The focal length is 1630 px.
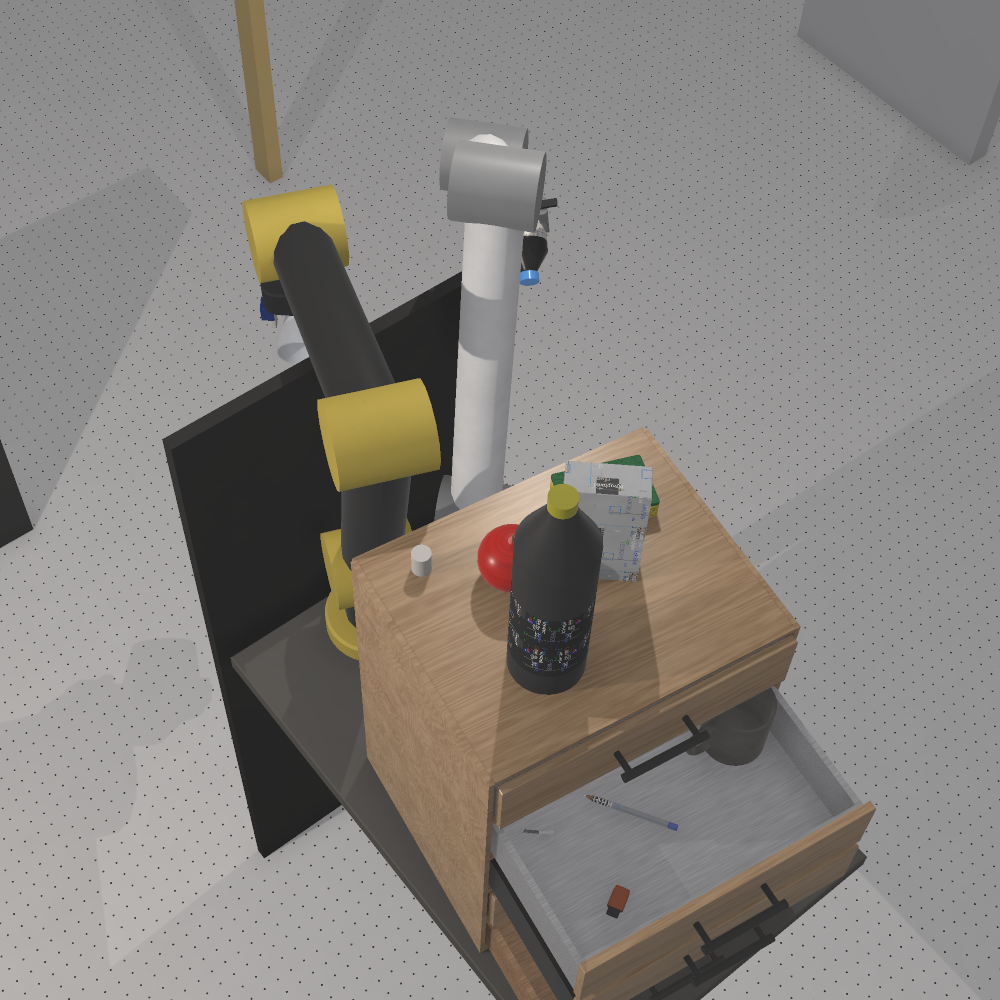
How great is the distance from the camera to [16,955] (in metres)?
2.867

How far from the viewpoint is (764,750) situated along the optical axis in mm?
1953

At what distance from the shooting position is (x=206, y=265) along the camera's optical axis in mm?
3818

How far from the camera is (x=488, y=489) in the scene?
227.8 centimetres

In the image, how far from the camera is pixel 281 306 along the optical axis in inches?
90.76

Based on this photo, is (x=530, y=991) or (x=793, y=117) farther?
(x=793, y=117)

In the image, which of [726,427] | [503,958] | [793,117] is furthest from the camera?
[793,117]

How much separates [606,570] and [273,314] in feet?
2.521

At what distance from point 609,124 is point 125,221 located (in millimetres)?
1230

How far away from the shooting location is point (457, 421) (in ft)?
7.255

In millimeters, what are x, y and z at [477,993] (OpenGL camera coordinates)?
(-39, -863, -2852)

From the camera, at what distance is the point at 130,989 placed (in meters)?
2.839

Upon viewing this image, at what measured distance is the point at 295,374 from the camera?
6.669 ft

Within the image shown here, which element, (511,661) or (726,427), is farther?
(726,427)

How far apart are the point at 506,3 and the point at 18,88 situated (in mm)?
1300

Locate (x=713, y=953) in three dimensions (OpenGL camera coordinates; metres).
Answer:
(0.270, -0.574, -2.065)

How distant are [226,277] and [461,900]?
2086mm
